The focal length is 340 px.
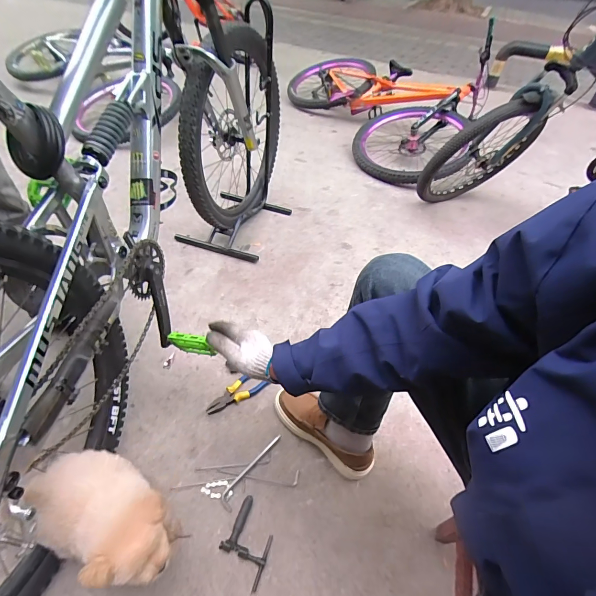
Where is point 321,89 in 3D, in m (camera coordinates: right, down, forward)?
(0.157, -1.386, 2.276)

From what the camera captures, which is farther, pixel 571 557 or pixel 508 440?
pixel 508 440

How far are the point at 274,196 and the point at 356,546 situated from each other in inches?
51.70

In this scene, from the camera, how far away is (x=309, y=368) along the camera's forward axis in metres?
0.524

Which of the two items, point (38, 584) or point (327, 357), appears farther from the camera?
point (38, 584)

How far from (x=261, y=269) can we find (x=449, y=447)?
2.988 feet

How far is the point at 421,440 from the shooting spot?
87.5 cm

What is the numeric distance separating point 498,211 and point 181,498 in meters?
1.741

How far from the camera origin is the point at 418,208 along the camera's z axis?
159.4cm

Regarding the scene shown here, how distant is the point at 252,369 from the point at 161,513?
10.75 inches

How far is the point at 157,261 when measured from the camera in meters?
0.759

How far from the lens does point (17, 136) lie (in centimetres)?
48.8

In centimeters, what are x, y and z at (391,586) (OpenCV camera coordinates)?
(18.2, 56.3, 66.9)

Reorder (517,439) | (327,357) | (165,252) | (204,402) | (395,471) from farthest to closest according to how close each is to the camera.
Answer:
(165,252)
(204,402)
(395,471)
(327,357)
(517,439)

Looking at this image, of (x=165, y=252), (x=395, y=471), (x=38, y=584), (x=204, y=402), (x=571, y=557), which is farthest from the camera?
(x=165, y=252)

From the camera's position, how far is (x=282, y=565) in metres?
0.680

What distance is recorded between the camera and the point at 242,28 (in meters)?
1.013

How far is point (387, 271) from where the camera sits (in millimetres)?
519

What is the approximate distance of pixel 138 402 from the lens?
884 mm

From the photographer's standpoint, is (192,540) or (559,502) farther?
(192,540)

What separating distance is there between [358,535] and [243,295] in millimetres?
741

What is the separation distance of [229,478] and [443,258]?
1113 millimetres

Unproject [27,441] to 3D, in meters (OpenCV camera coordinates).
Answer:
(-0.362, 0.193, 0.460)
